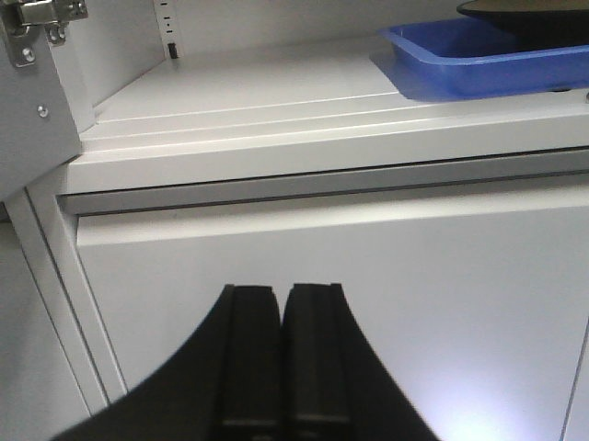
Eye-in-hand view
Along the optical axis, point (379,337) is offset behind point (347,366) by 315 mm.
In this image, the depth of point (300,248) is roughly 356 mm.
From the viewpoint of this photo, point (438,386) is 424 mm away.
